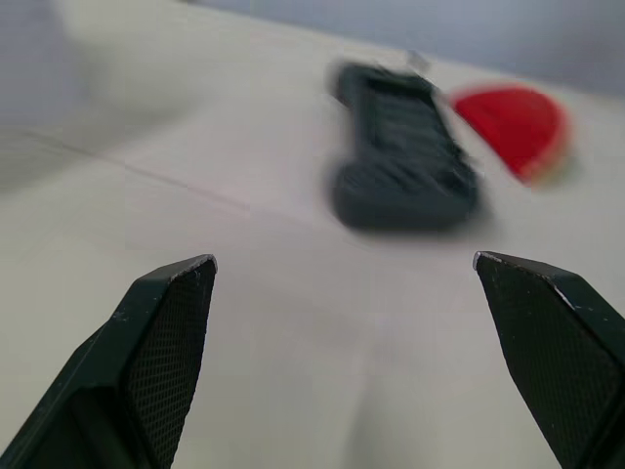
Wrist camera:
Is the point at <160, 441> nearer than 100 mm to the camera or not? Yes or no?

yes

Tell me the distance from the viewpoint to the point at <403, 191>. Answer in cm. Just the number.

20.7

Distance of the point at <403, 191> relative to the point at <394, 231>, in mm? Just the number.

26

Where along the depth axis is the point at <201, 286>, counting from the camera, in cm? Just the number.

9.0

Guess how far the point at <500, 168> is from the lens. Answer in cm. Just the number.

29.9

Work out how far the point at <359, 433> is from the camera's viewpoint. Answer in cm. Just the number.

14.4

